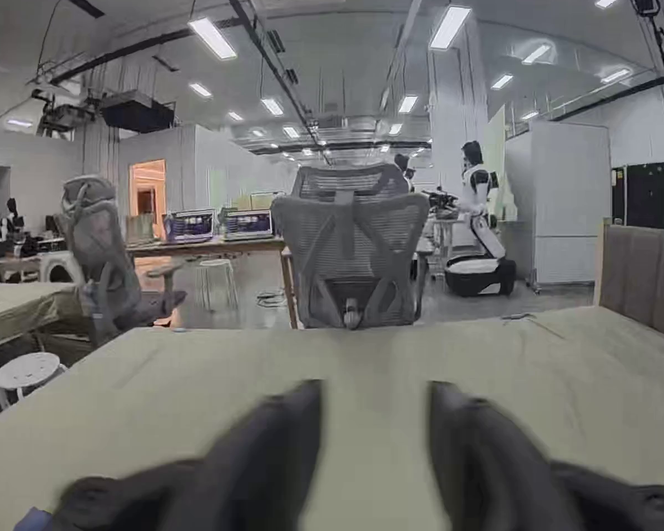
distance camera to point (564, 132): 2.4 meters.
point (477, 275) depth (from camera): 2.8 meters.
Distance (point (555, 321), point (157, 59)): 8.2 meters.
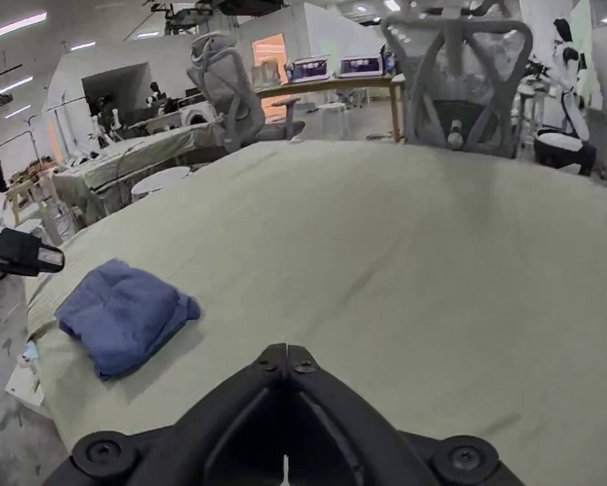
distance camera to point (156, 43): 4.8 meters.
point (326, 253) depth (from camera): 0.4 meters.
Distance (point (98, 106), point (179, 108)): 3.9 meters.
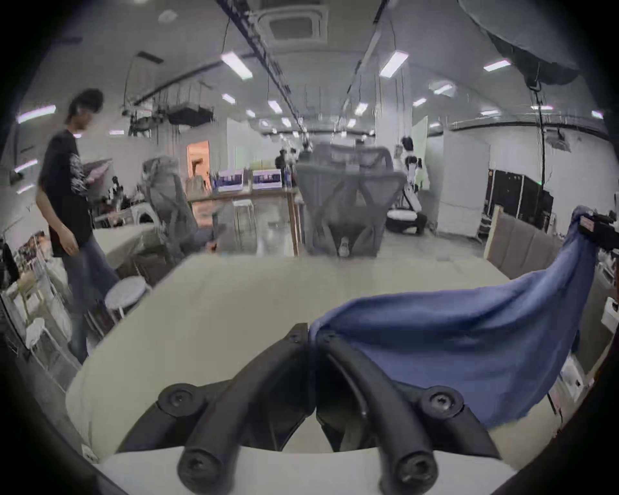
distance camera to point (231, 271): 0.8 meters.
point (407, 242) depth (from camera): 2.4 meters.
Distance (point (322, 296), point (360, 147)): 0.6 meters.
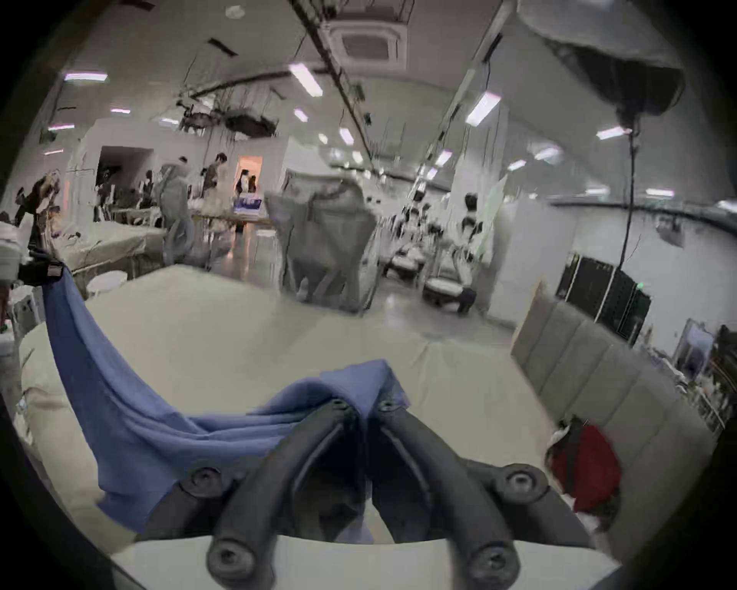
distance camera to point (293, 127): 5.6 meters.
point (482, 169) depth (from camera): 4.6 meters.
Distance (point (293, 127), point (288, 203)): 7.4 meters.
